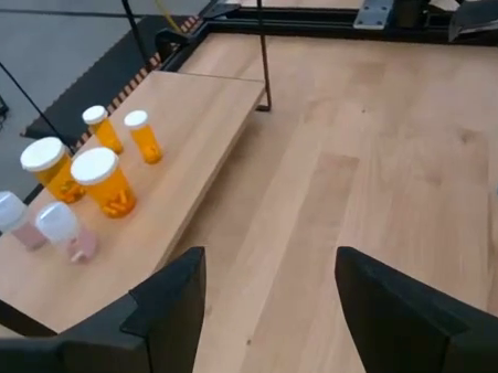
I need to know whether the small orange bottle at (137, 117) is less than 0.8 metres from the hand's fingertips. Yes.
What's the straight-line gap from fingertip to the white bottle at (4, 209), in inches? Around 12.9 inches to the white bottle at (4, 209).
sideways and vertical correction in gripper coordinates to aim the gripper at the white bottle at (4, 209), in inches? Shift 9.2 inches left and 2.6 inches down.
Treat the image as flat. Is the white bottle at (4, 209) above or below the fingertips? The white bottle at (4, 209) appears above the fingertips in the image.
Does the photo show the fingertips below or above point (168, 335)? In the photo, the fingertips are above point (168, 335).
